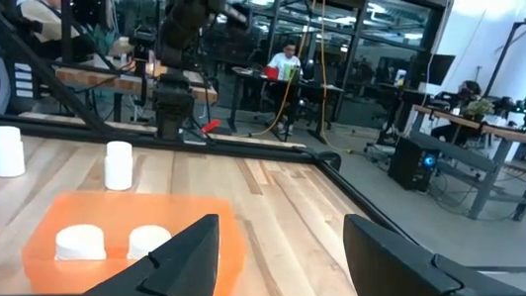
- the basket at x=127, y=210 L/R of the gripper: left
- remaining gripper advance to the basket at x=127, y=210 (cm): 23.6
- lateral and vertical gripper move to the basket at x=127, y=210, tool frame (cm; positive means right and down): [-16.1, 10.9]
